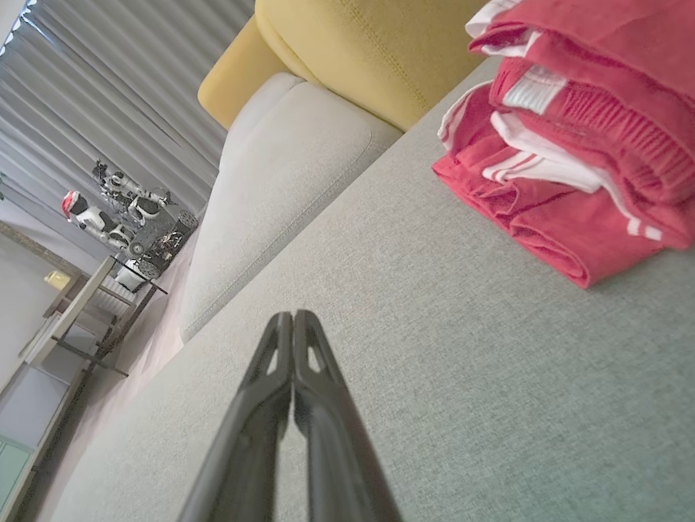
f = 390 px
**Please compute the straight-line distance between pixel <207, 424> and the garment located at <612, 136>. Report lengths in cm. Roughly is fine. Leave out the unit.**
33

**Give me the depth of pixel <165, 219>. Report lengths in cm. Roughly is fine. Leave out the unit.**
334

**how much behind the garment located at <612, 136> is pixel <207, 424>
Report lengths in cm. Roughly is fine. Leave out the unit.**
15

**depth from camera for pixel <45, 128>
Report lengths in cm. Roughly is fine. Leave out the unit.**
325

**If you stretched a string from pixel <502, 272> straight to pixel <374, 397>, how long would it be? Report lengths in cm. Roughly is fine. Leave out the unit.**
10

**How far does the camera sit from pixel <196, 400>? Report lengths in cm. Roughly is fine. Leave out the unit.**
36

